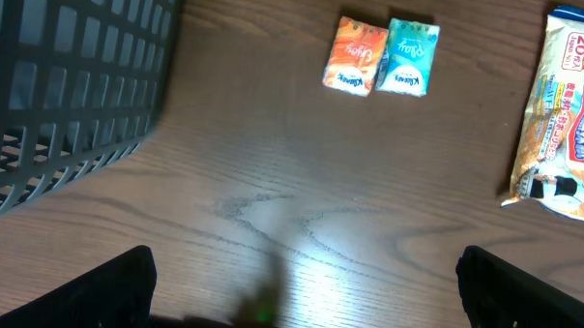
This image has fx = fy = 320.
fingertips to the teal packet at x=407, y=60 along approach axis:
265 millimeters.
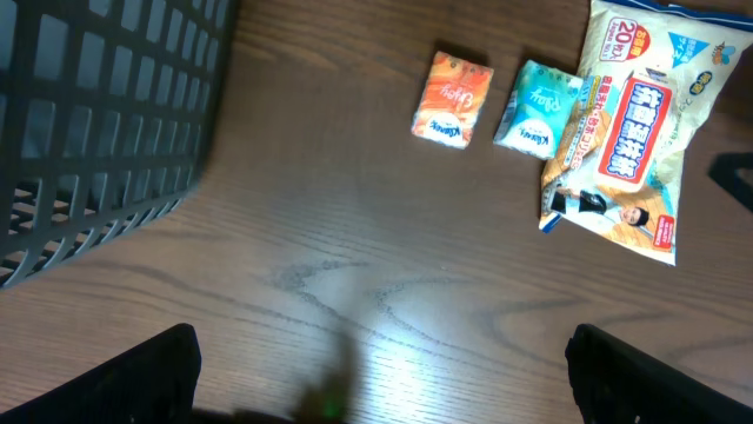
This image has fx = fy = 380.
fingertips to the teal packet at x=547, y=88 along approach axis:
268 millimeters.
